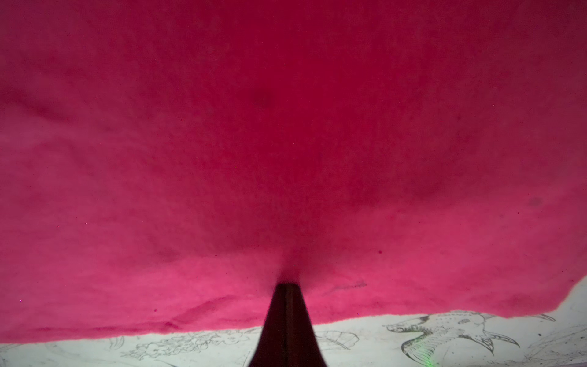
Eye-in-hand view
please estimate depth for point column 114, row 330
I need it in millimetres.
around 107 millimetres

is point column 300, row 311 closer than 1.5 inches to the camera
no

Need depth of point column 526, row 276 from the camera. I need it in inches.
around 3.7 inches

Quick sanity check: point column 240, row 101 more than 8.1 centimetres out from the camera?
no

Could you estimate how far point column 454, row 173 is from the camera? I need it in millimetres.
around 60 millimetres

